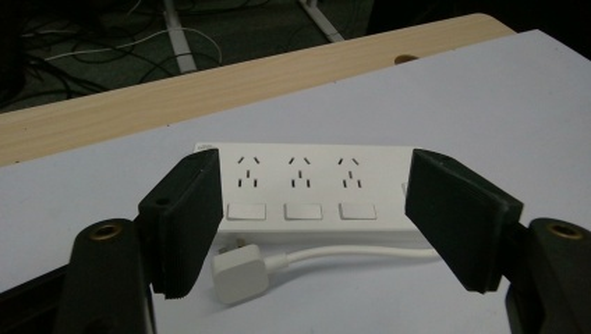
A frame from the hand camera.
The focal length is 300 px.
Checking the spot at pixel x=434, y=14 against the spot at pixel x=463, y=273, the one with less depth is the spot at pixel x=463, y=273.
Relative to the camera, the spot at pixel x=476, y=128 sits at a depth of 0.34 m.
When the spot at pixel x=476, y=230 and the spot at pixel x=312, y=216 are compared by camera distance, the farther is the spot at pixel x=312, y=216.
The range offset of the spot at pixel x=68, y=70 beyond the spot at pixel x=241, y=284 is 1.09 m.
